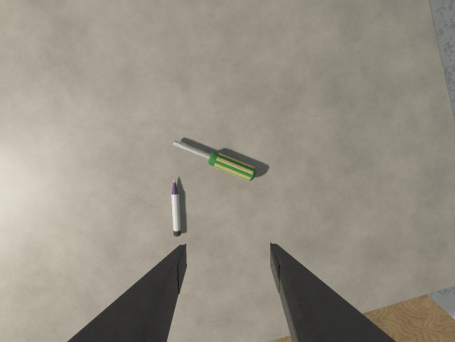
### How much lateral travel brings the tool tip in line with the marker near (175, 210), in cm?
7.7 cm left

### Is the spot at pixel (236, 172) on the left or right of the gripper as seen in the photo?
Right

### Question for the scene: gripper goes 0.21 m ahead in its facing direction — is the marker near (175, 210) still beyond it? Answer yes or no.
Yes

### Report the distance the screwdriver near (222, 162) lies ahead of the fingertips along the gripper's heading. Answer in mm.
289 mm

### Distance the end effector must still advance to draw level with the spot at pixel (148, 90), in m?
0.309 m

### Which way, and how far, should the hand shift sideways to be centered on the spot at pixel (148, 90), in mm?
113 mm left

